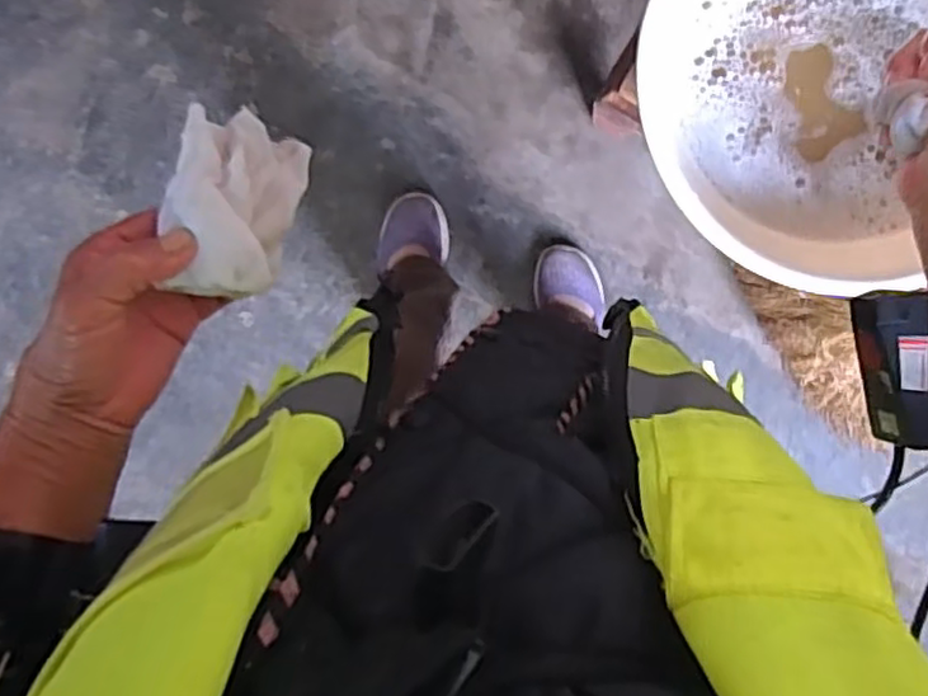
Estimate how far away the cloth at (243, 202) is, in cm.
40.3
